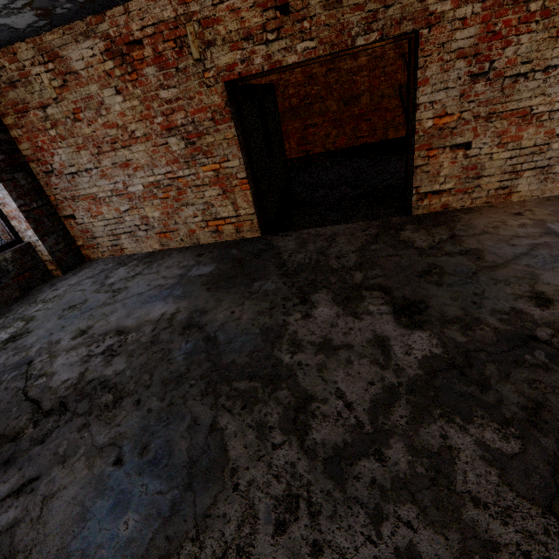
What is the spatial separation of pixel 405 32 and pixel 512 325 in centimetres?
339

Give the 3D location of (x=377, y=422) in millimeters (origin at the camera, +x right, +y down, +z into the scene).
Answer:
(589, 856, 1675)

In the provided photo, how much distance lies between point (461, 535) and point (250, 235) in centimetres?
425

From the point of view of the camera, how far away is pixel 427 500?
4.31 ft

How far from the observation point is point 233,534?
53.1 inches

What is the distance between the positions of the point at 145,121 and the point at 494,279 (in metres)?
4.81

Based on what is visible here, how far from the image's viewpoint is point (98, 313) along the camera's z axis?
140 inches

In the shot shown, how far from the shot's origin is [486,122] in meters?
3.56

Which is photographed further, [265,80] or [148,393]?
[265,80]

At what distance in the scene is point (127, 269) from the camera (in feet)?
15.3

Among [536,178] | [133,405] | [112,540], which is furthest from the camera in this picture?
[536,178]

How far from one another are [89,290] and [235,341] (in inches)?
118

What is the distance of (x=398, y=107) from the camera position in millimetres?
10977

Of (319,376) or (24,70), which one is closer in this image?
(319,376)

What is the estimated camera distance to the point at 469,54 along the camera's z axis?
10.6 ft

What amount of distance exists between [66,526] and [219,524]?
34.6 inches

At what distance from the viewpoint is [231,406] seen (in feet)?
6.47

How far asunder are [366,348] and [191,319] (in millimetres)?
1828

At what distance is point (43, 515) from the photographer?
1.59 m

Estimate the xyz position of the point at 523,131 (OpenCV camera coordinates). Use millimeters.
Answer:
(3105, -1883, 3555)

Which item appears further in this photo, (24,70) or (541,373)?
(24,70)

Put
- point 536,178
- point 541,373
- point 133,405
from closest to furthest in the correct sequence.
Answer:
1. point 541,373
2. point 133,405
3. point 536,178

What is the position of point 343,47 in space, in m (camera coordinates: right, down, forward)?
(0.77, -2.79, 3.36)
